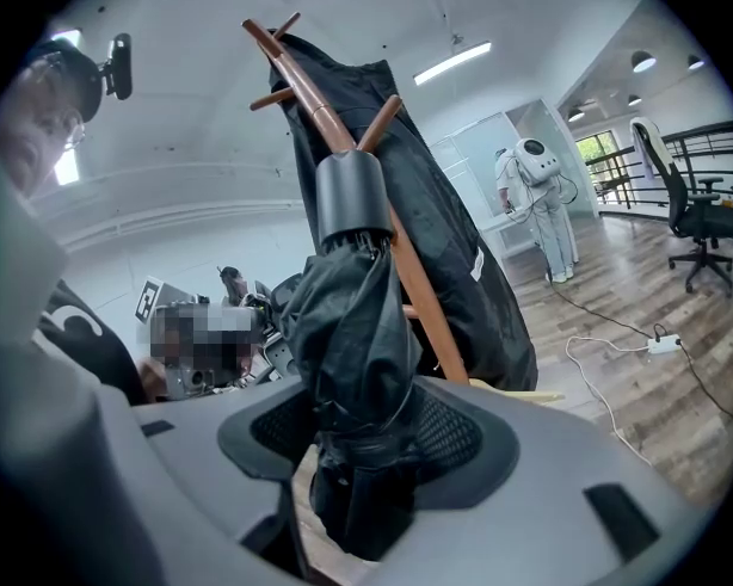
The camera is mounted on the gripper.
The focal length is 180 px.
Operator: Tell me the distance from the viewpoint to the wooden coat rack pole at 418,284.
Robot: Roughly 8.4 inches.
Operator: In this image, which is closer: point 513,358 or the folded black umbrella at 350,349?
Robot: The folded black umbrella at 350,349.
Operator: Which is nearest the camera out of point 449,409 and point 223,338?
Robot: Point 449,409.
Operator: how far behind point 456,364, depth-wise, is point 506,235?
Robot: Roughly 94.2 inches.
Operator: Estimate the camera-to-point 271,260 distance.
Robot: Roughly 124.5 inches.
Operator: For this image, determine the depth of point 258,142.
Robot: Roughly 88.2 inches.
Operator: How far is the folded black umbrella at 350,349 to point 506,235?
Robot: Roughly 145.7 inches.
